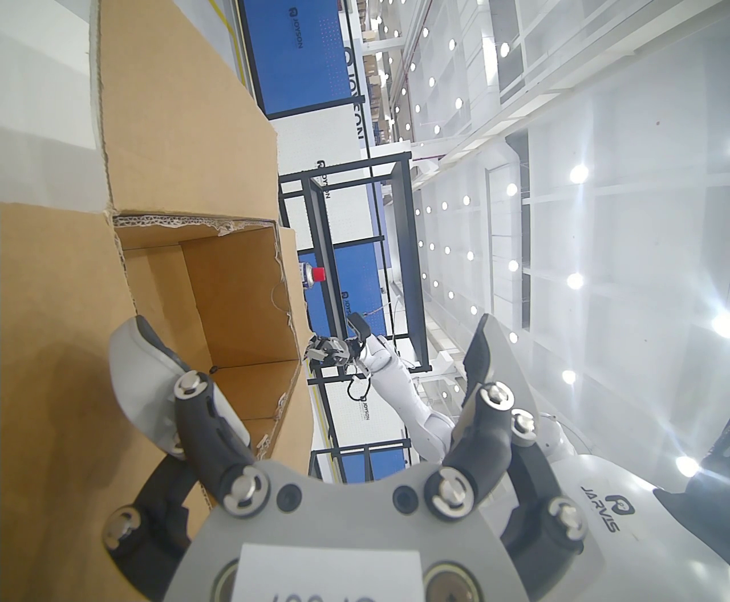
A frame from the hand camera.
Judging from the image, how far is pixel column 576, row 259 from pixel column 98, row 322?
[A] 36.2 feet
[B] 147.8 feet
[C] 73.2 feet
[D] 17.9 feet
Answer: D
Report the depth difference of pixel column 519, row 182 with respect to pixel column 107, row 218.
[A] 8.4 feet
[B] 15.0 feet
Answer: B
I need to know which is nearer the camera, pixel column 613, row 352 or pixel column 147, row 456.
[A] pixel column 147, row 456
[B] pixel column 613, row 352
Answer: A
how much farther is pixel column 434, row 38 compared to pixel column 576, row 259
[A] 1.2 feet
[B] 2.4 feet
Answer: B
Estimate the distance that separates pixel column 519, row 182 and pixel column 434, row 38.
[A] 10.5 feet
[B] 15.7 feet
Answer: A
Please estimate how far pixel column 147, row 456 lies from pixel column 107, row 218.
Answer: 0.4 feet
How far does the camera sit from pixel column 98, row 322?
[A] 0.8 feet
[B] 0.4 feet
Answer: B
